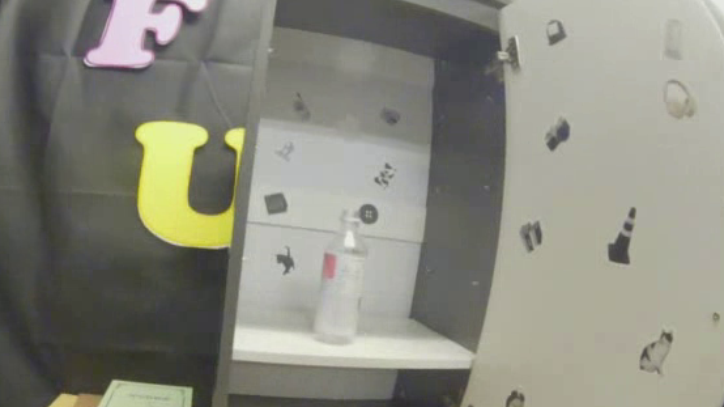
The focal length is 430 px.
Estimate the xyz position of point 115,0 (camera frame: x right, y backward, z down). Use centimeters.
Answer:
(-63.7, -91.6, -70.4)

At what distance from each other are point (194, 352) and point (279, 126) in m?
0.60

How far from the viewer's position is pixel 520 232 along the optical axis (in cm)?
54.1

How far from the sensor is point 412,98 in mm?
888

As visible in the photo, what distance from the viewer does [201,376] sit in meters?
0.84

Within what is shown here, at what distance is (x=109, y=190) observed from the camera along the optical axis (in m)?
0.82

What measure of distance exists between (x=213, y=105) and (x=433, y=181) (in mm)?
562

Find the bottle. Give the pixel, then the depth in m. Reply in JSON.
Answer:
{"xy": [340, 279], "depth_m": 0.566}

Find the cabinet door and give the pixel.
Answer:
(620,233)

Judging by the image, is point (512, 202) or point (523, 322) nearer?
point (523, 322)

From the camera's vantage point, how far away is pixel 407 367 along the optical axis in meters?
0.52

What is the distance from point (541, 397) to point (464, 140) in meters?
0.50

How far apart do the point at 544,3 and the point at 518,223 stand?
365mm

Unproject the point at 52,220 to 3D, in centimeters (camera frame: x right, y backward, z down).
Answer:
(-69.8, -76.3, 2.0)

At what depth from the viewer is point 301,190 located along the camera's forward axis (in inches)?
31.10

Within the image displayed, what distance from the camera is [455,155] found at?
2.530 ft

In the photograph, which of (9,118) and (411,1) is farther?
(9,118)

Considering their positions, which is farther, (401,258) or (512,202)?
(401,258)

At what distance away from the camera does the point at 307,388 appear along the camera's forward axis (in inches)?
29.06
